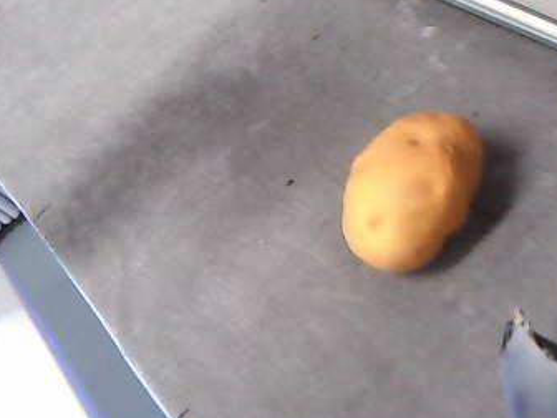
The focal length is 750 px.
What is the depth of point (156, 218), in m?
0.526
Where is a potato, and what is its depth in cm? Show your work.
Location: (413, 191)
Endpoints: (384, 269), (436, 112)
Apparent size = sqrt((436 - 384)^2 + (269 - 112)^2) = 165 px
Real size: about 8.9 cm
Depth = focal length * real size / apparent size = 750 * 8.9 / 165 = 40.5 cm
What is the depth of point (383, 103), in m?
0.487
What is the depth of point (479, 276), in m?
0.398
